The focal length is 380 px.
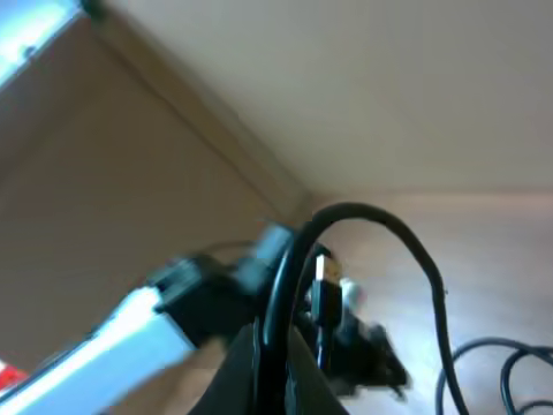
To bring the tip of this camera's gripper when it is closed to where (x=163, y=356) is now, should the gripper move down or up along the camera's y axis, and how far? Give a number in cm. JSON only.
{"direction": "down", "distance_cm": 9.0}

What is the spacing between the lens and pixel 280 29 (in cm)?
64.1

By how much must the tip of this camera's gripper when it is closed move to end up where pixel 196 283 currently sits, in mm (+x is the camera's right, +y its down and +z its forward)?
(-65, 28, 212)

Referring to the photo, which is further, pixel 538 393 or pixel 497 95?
pixel 497 95

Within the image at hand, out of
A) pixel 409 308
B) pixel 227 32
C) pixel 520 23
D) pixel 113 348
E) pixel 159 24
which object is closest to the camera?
pixel 113 348

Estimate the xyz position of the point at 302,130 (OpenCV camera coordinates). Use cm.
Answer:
(6.1, -18.1, 88.3)

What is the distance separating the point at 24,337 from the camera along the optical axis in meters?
0.787

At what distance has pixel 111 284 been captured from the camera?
880 mm

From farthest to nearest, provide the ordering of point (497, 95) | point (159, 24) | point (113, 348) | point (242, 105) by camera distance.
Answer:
point (242, 105), point (159, 24), point (497, 95), point (113, 348)

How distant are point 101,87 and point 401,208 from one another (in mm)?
729

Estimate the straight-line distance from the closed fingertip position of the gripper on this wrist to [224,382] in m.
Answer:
0.031

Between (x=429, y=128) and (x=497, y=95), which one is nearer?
(x=497, y=95)

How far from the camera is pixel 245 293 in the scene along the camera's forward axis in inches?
12.90

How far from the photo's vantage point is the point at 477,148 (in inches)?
24.43

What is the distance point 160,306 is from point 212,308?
0.042m

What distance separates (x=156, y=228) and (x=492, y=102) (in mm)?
757

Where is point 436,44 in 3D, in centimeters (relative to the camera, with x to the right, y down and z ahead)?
(21.6, -22.1, 50.6)

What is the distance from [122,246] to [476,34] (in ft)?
2.668

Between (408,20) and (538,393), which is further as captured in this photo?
(408,20)

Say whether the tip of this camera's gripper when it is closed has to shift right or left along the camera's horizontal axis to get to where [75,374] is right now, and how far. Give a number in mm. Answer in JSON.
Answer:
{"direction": "left", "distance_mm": 156}

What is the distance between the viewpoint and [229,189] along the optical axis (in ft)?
3.375

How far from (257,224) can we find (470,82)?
0.673m

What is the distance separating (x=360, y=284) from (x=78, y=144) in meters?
0.689

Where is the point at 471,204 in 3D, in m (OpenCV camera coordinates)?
(0.348, -0.005, 0.669)

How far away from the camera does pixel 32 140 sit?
2.617ft

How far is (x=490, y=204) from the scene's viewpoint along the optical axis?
0.642 meters

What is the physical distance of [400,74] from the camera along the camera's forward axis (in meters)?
0.583
